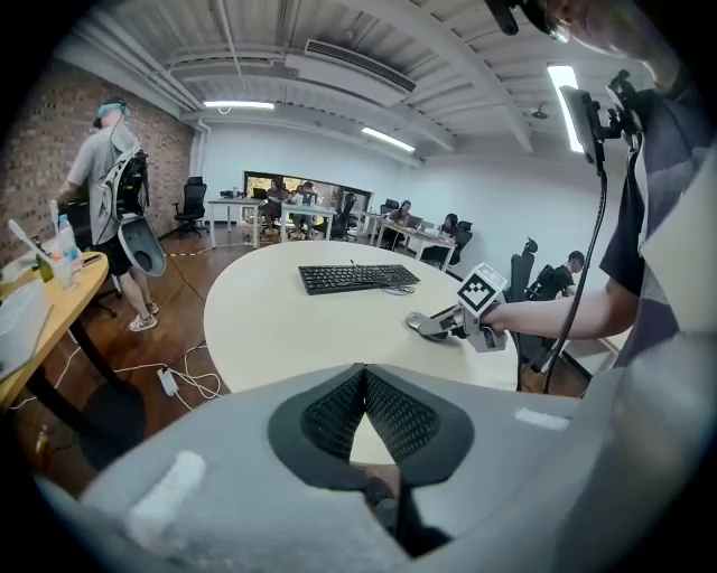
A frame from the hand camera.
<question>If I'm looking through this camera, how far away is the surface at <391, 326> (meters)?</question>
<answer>About 0.395 m from the camera.</answer>
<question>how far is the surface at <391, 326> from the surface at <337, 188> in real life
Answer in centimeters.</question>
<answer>Somewhere around 481.6 cm.</answer>
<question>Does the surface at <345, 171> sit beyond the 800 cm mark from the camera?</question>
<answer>No</answer>
